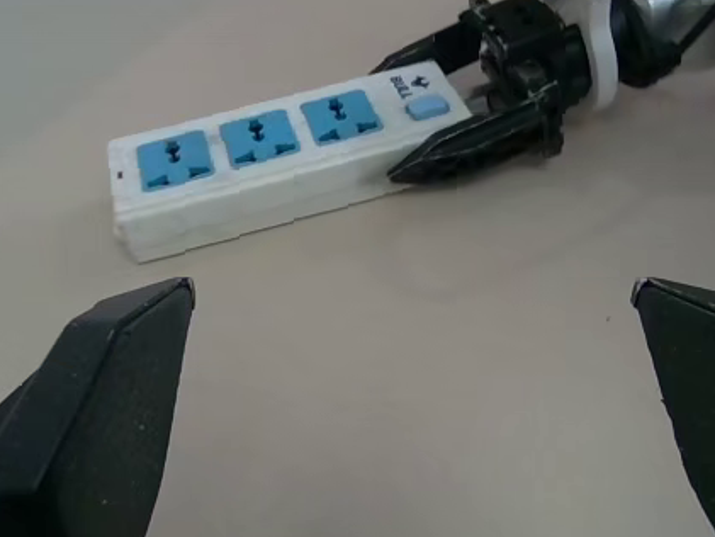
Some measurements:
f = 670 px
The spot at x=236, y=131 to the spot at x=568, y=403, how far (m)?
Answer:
0.191
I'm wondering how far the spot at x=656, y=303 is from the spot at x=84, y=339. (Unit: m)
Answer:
0.078
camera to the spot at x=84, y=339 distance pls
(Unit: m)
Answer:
0.074
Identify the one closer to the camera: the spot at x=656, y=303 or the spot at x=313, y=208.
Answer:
spot at x=656, y=303
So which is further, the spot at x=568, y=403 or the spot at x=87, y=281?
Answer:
spot at x=87, y=281
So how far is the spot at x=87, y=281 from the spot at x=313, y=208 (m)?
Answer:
0.109
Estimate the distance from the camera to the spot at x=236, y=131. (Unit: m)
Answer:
0.318
